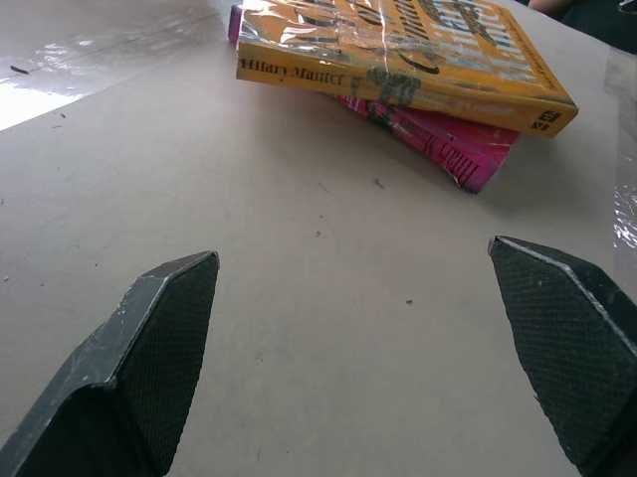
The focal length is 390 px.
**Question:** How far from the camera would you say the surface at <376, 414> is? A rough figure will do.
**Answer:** Relative to the camera, the surface at <376, 414> sits at a depth of 0.14 m.

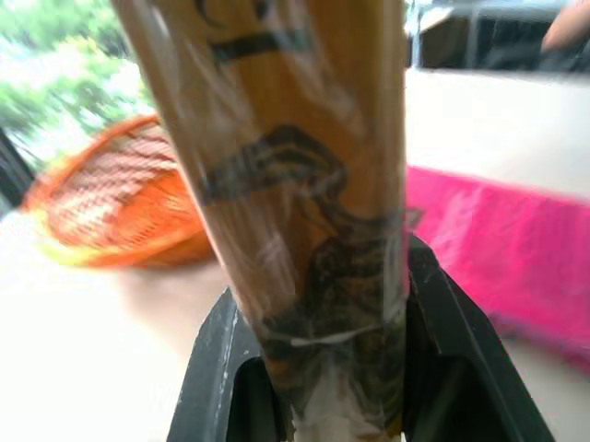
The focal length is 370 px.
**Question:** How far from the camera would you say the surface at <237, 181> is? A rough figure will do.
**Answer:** Relative to the camera, the surface at <237, 181> sits at a depth of 0.06 m.

